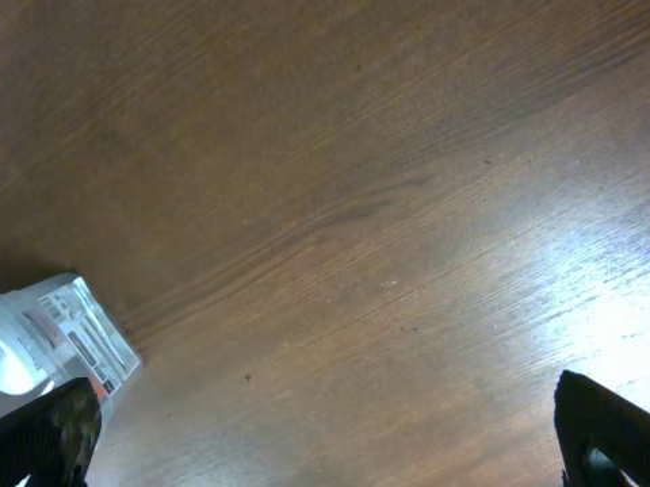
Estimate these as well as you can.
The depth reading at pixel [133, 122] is 345 millimeters.
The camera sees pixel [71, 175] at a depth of 357 millimeters.
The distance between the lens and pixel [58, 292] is 340 millimeters.
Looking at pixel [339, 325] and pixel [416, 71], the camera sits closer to pixel [416, 71].
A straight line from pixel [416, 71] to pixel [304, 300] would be 202 millimeters long.
